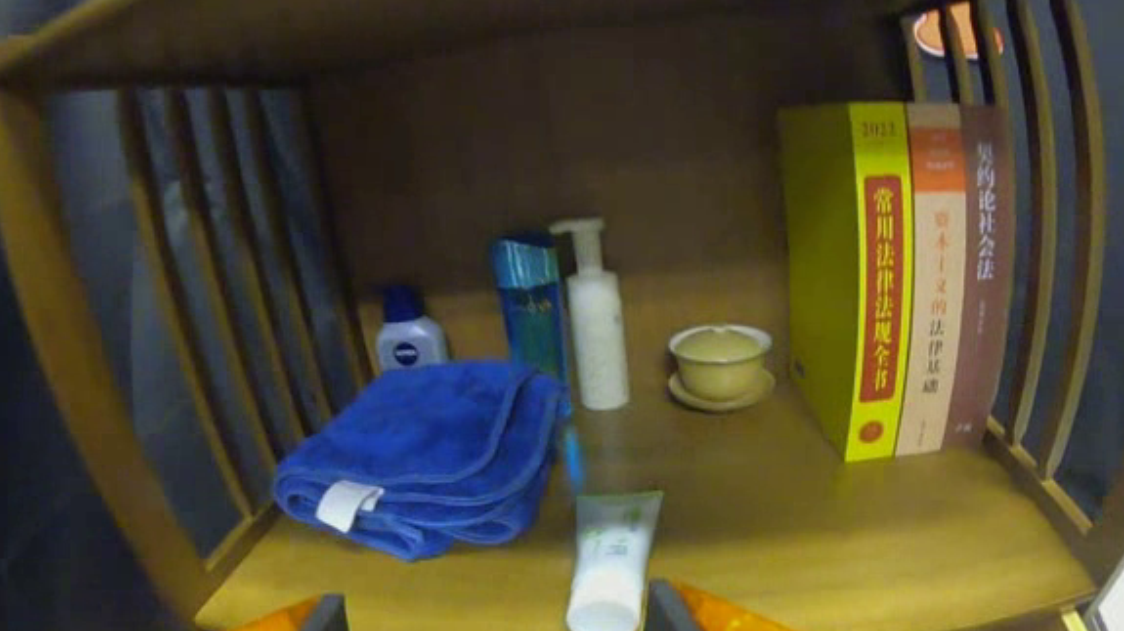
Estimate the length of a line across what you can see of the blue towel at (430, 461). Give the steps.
Actual span ≈ 20.1 cm
Opposite edges: (275, 482), (552, 445)
Apparent span = √((552 - 275)² + (482 - 445)²) = 279 px
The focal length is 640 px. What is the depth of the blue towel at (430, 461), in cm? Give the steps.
Distance = focal length × actual span / apparent span = 640 × 20.1 / 279 = 46.1 cm
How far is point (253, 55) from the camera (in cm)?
40.6
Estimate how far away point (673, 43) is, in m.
0.507
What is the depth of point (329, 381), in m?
0.602
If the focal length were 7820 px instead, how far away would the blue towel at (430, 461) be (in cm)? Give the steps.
Distance = focal length × actual span / apparent span = 7820 × 20.1 / 279 = 563.4 cm
